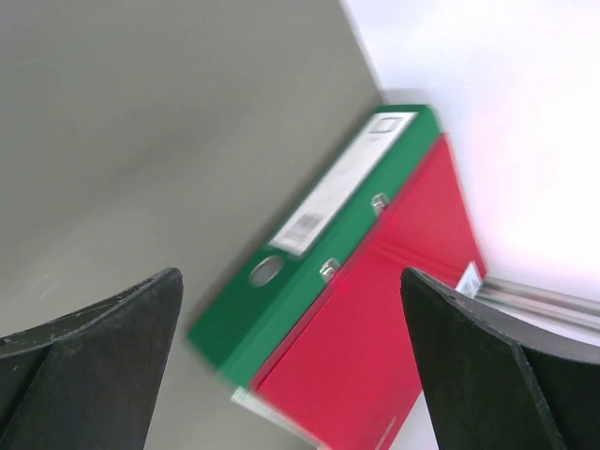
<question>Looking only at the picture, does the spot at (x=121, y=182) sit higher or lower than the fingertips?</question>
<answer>higher</answer>
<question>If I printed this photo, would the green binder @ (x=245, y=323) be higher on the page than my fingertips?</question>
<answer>no</answer>
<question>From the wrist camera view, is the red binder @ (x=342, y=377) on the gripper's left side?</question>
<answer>no</answer>
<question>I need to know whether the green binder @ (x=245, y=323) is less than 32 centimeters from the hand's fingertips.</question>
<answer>yes</answer>
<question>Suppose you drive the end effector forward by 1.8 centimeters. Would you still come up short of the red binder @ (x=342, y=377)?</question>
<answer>yes</answer>
